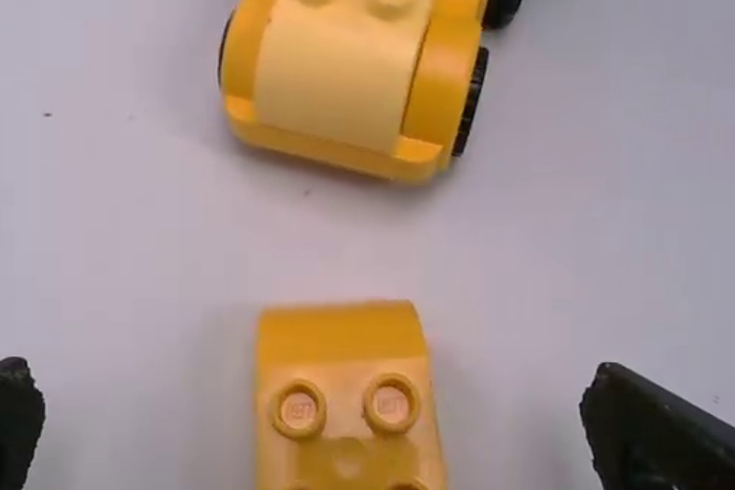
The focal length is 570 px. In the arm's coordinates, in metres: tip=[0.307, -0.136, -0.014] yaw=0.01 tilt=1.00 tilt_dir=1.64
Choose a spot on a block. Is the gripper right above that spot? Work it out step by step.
Block: at (345, 460)
Going straight down, the gripper lands at: (311, 397)
Gap right in the image: about 0.005 m
Gap up in the image: about -0.010 m
Image right, in the arm's axes = (cos(yaw), sin(yaw)) = (cos(0.01), sin(0.01)) = (1.000, 0.010)
Image up, in the arm's axes = (-sin(yaw), cos(yaw)) = (-0.010, 1.000)
Move = gap right * image right + gap up * image up = 0.005 * (1.000, 0.010) + (-0.010) * (-0.010, 1.000) = (0.005, -0.010) m
Goal = tip + move = (0.307, -0.136) + (0.005, -0.010) = (0.312, -0.146) m
Length of the move = sqrt(0.005^2 + (-0.010)^2) = 0.011 m
Lined up (within 0.02 m)? 0.011 < 0.02, so yes
